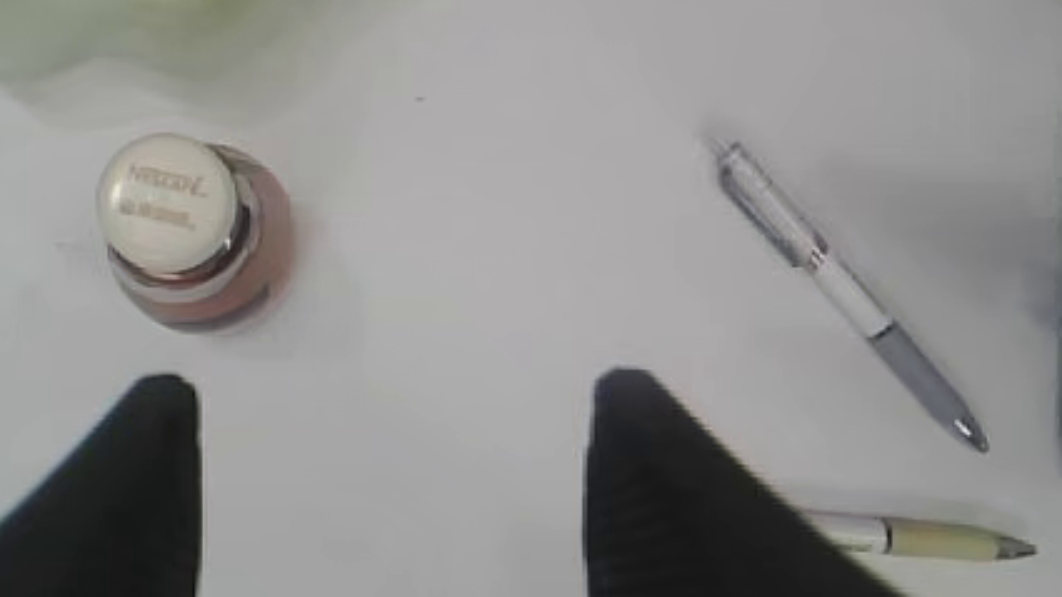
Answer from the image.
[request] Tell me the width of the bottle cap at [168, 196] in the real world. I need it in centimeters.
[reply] Side to side, the width of the bottle cap at [168, 196] is about 3.2 centimeters.
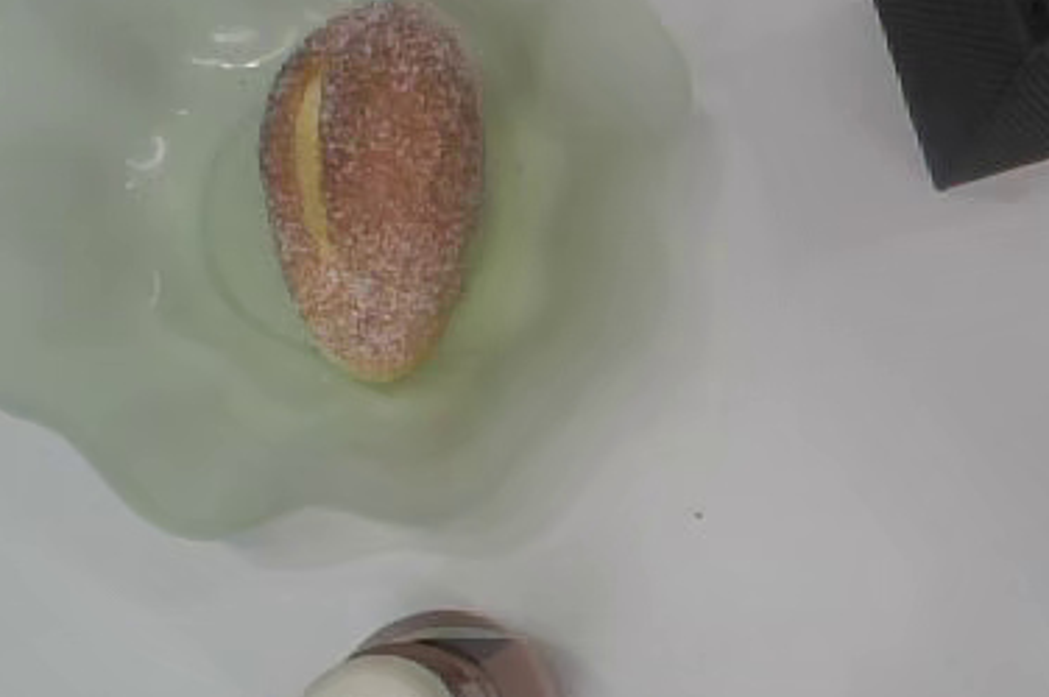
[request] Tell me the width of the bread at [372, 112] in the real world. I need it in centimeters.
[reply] Side to side, the width of the bread at [372, 112] is about 6.0 centimeters.
